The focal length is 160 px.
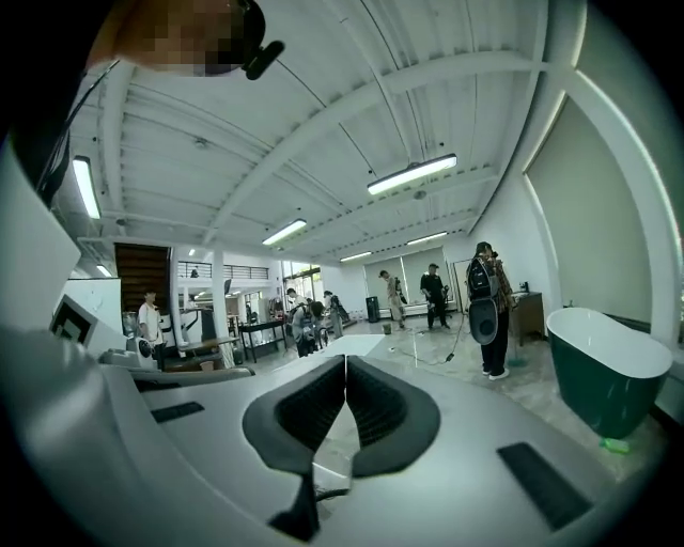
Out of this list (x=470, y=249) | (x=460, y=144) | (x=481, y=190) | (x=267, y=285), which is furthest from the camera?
(x=267, y=285)

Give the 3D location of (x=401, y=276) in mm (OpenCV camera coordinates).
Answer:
(1827, -46, 5200)

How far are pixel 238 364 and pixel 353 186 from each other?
446.6 cm

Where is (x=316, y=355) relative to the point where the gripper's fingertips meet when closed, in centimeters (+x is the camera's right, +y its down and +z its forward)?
(-36.0, 92.8, 181.0)

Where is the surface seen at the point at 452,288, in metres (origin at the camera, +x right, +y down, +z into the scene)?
(3.417, 0.365, 4.656)

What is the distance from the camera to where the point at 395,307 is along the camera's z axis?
4607 mm

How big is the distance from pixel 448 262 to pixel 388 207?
10.122 feet

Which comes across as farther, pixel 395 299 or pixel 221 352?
pixel 395 299

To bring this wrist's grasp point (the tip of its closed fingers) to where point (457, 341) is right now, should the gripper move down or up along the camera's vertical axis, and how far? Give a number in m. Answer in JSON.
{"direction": "down", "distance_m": 1.218}

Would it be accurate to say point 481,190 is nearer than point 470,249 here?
Yes

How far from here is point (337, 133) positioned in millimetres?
1426

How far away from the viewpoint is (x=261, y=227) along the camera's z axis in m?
3.172

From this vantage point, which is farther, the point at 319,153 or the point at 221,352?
the point at 221,352

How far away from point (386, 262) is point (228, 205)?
14.754 feet

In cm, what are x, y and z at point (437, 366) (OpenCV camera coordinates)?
(136.7, 133.6, 205.5)

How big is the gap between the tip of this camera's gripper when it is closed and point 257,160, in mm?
2364

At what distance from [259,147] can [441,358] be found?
3.887m

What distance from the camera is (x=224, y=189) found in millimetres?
1878

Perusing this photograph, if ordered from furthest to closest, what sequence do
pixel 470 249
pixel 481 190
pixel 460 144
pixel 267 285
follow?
pixel 267 285 → pixel 470 249 → pixel 481 190 → pixel 460 144

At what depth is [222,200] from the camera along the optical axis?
2075 millimetres

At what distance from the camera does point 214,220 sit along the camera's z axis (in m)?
2.365

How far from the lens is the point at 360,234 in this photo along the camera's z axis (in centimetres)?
460.4

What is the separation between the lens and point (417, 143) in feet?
5.310

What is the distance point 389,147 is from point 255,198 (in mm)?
2099

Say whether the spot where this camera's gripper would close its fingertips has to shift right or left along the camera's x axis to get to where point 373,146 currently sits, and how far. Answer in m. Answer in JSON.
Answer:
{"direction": "right", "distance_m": 0.345}

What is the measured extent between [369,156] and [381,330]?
13.843 feet

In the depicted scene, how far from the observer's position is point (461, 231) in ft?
14.131
